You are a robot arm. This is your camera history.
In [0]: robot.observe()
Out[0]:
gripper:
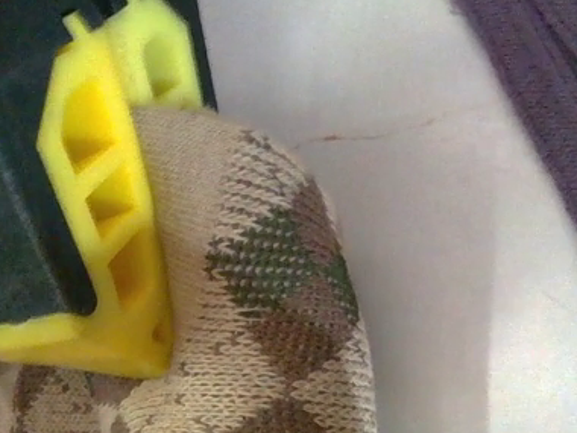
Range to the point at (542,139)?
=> That's 113 millimetres.
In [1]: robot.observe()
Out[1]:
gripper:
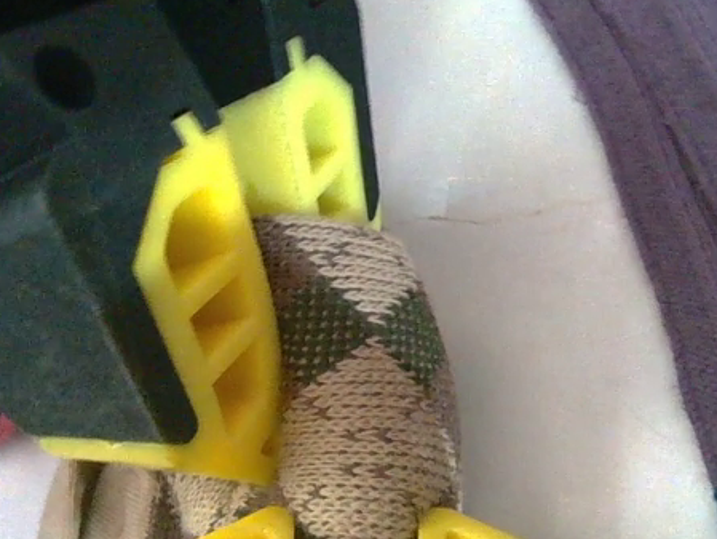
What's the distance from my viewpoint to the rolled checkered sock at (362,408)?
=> The depth is 83 millimetres.
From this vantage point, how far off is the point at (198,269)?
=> Approximately 74 millimetres.
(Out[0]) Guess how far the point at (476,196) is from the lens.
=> I'd estimate 118 millimetres.
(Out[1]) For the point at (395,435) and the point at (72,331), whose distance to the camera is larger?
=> That's the point at (395,435).
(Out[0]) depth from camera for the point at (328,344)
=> Around 90 millimetres.
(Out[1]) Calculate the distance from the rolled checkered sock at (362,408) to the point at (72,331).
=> About 38 millimetres, straight-line.
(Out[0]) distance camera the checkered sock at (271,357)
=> It's about 88 millimetres away.
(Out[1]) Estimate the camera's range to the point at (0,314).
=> Maybe 65 millimetres.
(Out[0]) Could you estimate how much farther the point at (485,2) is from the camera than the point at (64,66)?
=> by 59 millimetres
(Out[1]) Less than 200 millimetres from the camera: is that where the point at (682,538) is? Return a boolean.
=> true
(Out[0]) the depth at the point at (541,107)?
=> Roughly 115 millimetres from the viewpoint.
